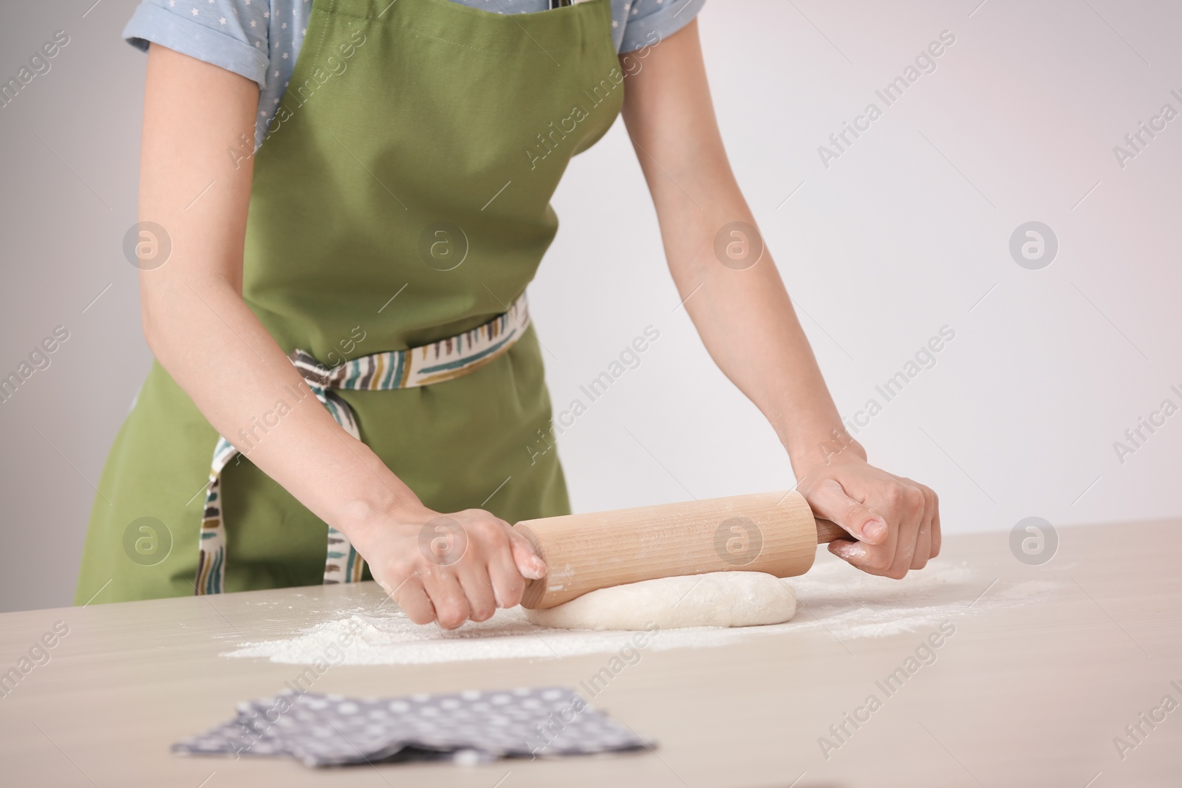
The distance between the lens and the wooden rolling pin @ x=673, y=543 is 123.2 cm.
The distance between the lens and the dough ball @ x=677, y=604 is 116.6 cm.
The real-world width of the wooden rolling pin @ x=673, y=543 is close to 6.2 cm.
